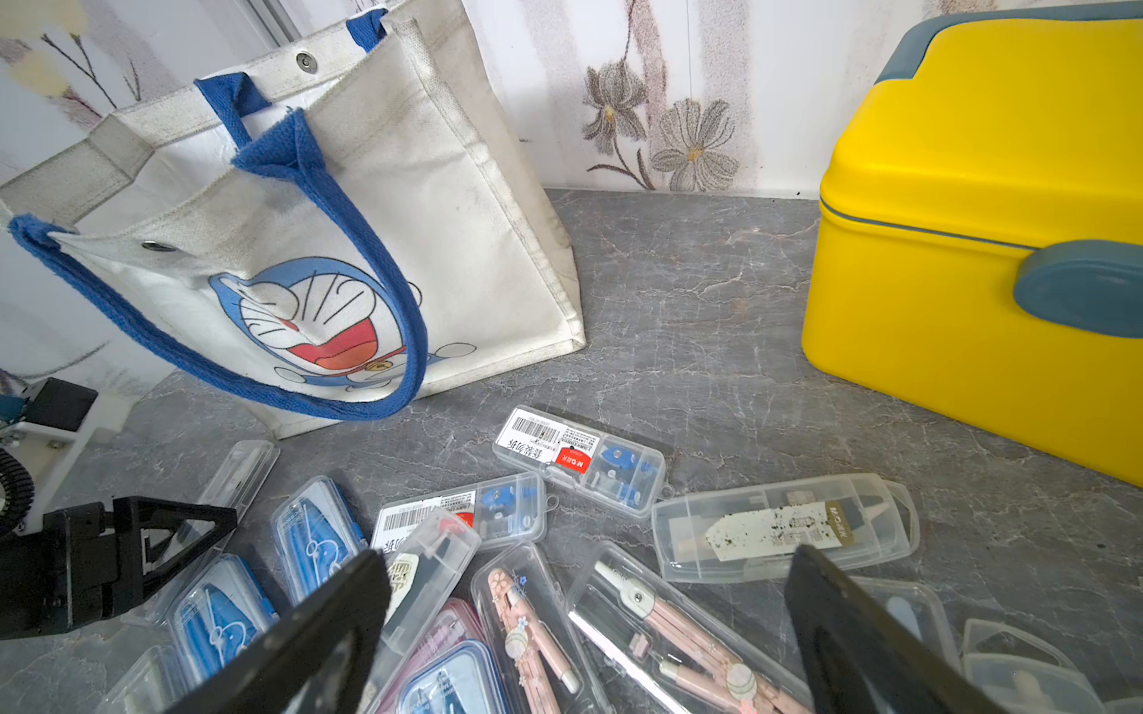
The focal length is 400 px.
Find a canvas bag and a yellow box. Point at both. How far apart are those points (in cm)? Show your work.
Canvas bag: pixel (347, 273), depth ≈ 23.5 cm
Yellow box: pixel (982, 184), depth ≈ 15.5 cm
Gap in the image plane ≈ 29.2 cm
Depth gap = 23.5 − 15.5 = 8.0 cm
Straight-line distance = √(gap in the image plane² + depth gap²) = √(29.2² + 8.0²) = 30.3 cm
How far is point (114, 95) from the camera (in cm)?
53.0
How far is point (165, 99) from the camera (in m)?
0.31
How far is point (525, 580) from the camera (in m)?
0.25
